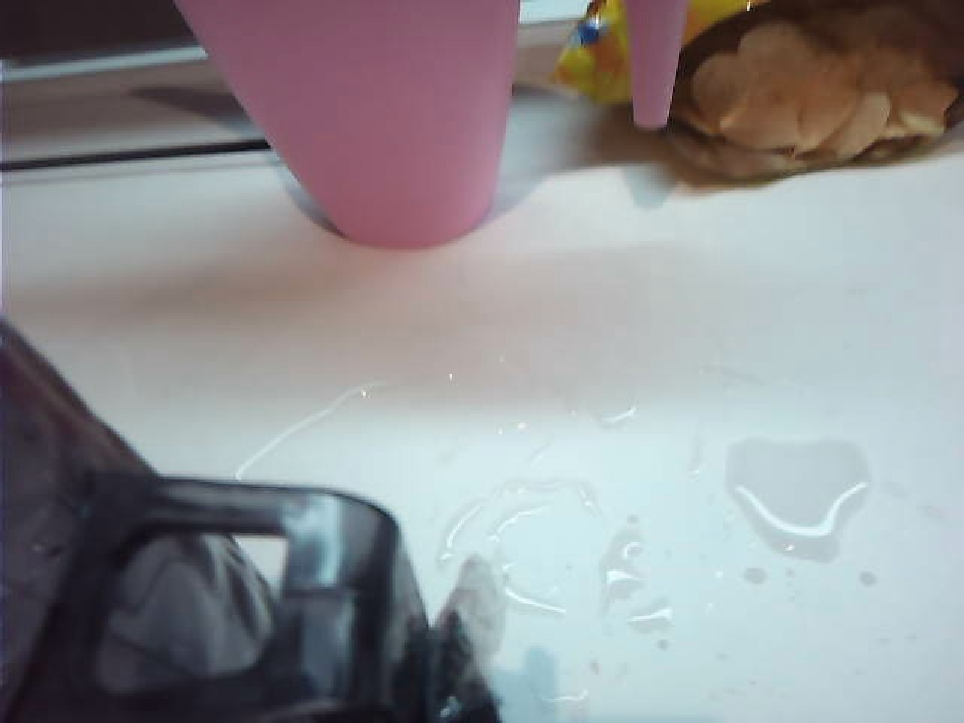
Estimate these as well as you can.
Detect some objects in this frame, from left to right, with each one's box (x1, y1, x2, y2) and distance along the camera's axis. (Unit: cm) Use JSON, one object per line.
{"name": "pink plastic pitcher", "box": [176, 0, 520, 247], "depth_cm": 25.9}
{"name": "yellow chip bag", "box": [554, 0, 767, 104], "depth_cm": 31.5}
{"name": "pink plastic pitcher", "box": [625, 0, 688, 130], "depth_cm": 23.8}
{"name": "potato chip", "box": [691, 53, 756, 127], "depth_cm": 32.3}
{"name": "potato chip", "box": [718, 81, 800, 151], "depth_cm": 32.1}
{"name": "potato chip", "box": [738, 20, 822, 77], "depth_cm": 31.5}
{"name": "potato chip", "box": [795, 54, 859, 155], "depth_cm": 31.2}
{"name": "potato chip", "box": [821, 92, 892, 160], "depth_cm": 30.3}
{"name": "potato chip", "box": [860, 47, 934, 93], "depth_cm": 31.1}
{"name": "potato chip", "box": [893, 80, 958, 137], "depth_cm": 30.5}

